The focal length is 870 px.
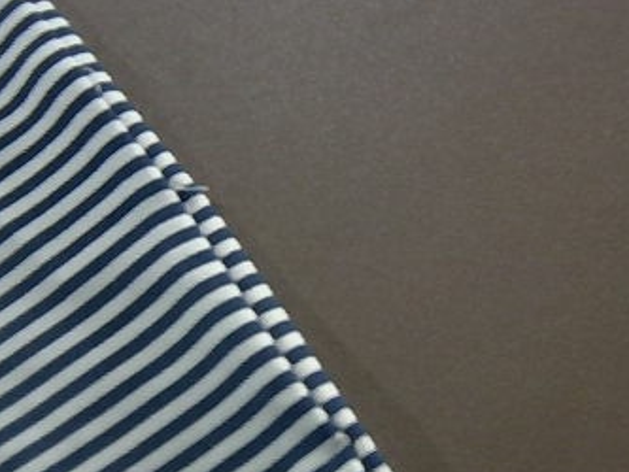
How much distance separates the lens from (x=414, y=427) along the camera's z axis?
16.9 cm

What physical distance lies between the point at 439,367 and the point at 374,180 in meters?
0.042

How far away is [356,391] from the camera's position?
0.174 m

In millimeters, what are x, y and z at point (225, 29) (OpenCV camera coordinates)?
(-20, -47, 204)

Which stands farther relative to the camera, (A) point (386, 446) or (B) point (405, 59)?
(B) point (405, 59)

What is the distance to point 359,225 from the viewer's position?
184 mm

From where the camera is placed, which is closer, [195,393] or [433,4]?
[195,393]

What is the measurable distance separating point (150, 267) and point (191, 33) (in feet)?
0.192

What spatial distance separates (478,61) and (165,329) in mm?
87

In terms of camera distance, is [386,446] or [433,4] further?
[433,4]

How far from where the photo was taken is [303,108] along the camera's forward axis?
19.4cm

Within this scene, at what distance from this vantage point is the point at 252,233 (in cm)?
18.9

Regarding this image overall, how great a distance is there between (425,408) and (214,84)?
0.087m

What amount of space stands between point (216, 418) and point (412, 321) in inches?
1.68

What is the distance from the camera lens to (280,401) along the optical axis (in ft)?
0.544

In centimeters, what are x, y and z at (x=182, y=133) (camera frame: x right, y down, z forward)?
(-2.9, -2.3, 19.9)

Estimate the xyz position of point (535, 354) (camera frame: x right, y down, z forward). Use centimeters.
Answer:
(4.3, 2.3, 16.8)

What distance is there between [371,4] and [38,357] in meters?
0.104

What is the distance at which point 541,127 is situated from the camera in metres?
0.180

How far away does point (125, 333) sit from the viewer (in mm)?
180

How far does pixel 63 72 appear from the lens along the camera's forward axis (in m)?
0.197
